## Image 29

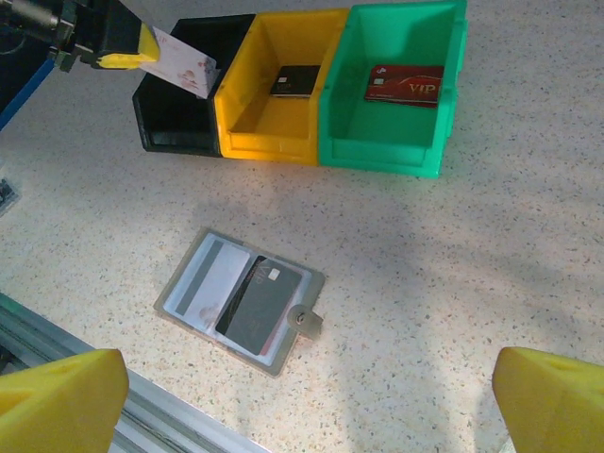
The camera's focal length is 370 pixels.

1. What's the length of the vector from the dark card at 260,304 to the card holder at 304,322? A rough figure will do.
6 centimetres
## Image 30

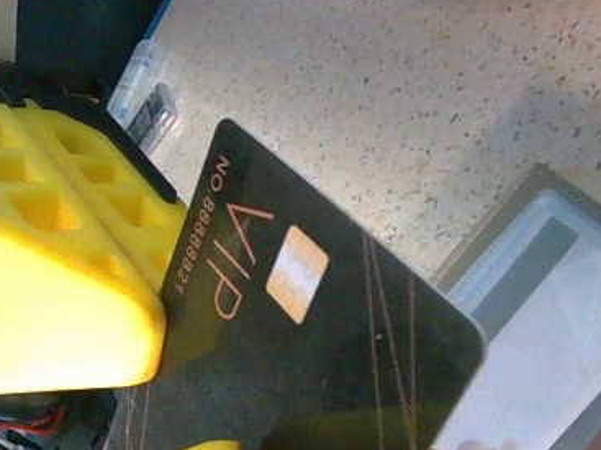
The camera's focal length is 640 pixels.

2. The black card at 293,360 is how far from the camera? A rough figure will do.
9 centimetres
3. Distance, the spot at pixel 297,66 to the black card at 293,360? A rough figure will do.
33 centimetres
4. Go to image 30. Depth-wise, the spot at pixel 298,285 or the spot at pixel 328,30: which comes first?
the spot at pixel 298,285
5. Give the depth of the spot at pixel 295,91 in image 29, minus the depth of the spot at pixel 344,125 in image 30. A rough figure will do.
14 centimetres
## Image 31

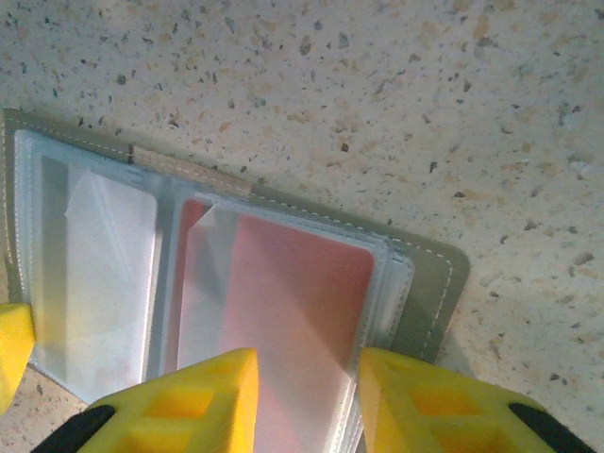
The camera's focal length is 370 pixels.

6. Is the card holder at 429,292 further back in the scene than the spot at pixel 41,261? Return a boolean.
false
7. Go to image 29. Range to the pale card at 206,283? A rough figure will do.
38 centimetres
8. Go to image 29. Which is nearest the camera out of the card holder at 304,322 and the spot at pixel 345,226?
the card holder at 304,322
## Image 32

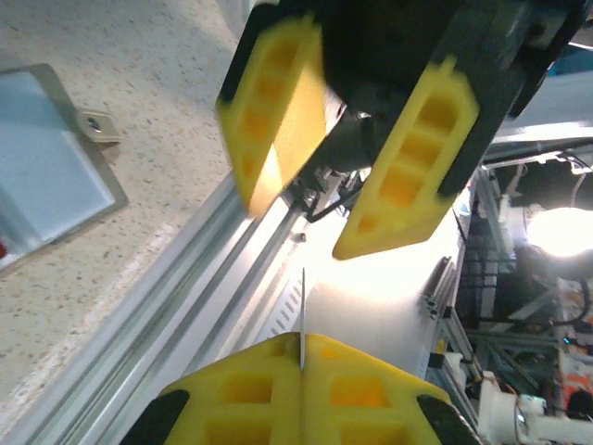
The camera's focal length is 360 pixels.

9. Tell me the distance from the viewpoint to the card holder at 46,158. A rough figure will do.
22 centimetres
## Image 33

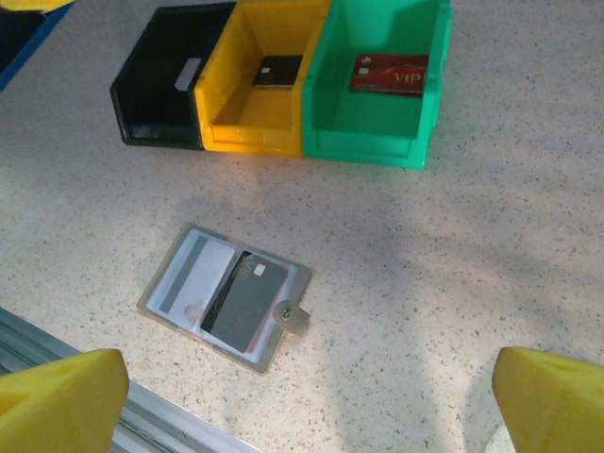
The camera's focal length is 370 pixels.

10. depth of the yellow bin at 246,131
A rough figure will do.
39 centimetres
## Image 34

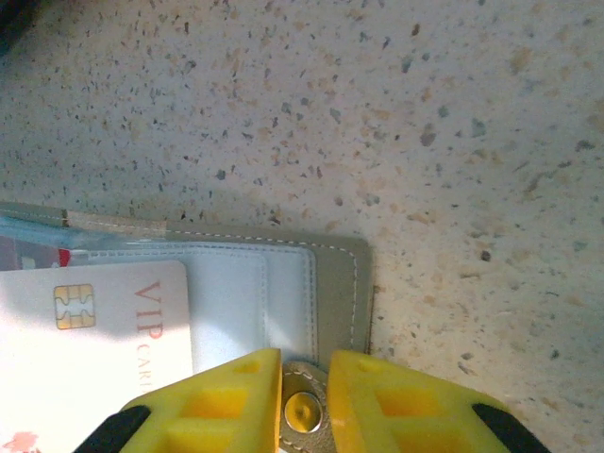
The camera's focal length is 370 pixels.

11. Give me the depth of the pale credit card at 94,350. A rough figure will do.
9 centimetres
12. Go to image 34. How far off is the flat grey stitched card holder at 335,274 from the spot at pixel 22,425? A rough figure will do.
9 centimetres
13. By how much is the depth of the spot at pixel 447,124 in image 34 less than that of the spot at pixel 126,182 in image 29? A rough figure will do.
42 centimetres
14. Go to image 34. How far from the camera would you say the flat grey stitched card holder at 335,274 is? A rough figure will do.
9 centimetres
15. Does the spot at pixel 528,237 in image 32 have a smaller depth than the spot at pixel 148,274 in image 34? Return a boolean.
false
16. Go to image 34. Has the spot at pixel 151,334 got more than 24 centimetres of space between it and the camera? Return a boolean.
false
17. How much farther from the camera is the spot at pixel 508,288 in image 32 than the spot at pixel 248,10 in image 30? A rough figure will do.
291 centimetres
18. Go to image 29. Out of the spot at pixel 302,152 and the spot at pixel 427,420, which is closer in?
the spot at pixel 427,420
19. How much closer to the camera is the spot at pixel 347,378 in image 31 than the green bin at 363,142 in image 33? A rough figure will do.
25 centimetres
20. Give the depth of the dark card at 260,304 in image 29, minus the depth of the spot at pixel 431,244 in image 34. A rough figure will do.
27 centimetres
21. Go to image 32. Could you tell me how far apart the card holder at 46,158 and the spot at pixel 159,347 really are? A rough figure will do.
16 centimetres
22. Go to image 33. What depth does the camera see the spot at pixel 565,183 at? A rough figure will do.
33 centimetres
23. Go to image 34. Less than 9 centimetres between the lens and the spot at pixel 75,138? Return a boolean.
false
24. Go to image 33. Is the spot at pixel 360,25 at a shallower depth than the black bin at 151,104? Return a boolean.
true
